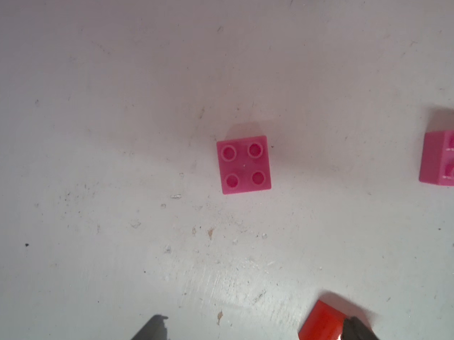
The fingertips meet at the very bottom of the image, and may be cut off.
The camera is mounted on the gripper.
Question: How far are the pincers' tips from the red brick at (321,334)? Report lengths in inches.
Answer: ~4.0 in

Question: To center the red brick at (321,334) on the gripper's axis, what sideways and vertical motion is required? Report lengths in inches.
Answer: 2.0 in right / 2.9 in down

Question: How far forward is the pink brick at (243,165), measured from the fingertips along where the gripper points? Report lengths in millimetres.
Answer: ~80 mm

